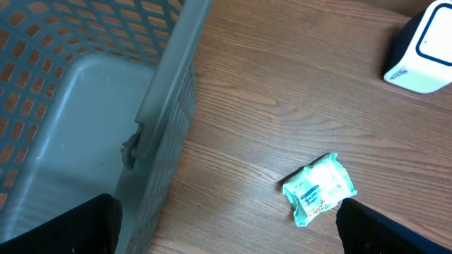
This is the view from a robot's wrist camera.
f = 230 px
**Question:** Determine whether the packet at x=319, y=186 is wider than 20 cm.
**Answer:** No

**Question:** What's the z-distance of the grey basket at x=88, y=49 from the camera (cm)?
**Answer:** 38.9

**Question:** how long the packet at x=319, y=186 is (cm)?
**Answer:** 10.4

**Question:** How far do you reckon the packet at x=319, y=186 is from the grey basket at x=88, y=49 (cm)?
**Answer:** 44.8

